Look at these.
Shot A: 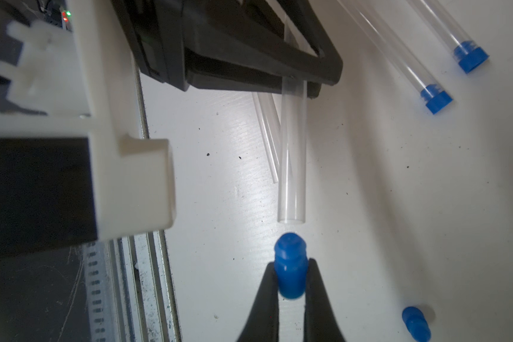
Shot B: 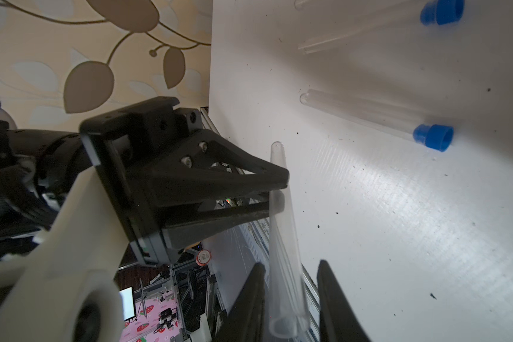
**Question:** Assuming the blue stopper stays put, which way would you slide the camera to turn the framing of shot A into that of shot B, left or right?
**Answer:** Left.

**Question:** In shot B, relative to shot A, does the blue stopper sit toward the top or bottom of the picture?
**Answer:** Top.

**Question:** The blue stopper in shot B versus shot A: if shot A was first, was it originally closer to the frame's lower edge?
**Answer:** Yes.

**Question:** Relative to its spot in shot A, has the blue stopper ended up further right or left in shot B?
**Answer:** Right.

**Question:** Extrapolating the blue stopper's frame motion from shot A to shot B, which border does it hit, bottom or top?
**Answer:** Top.

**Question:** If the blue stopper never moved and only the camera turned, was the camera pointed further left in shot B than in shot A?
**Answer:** Yes.

